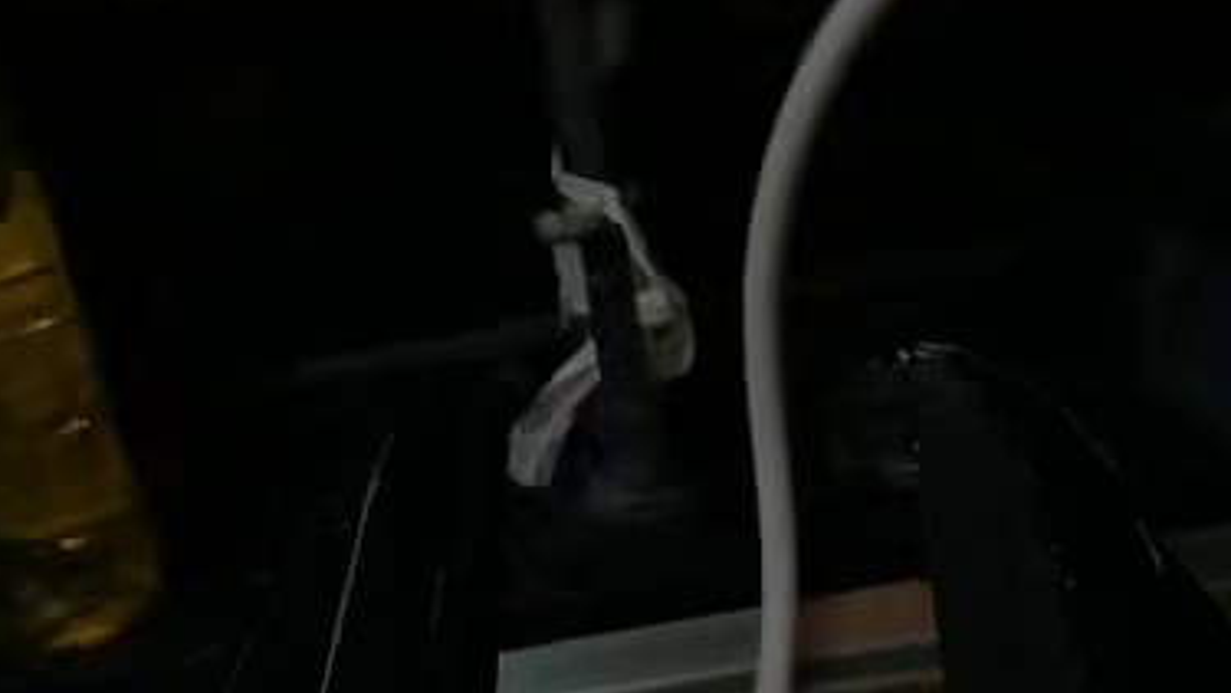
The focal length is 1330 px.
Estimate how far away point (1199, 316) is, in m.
0.444
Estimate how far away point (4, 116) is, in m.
0.403
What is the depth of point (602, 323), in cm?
39.2
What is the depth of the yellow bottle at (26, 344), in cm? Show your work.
Physical size ≈ 15.9 cm
Endpoints: (12, 179), (52, 647)
Size in pixels = √((52 − 12)² + (647 − 179)²) = 470 px
Depth = focal length × physical size ÷ size in pixels = 1330 × 15.9 ÷ 470 = 45.0 cm
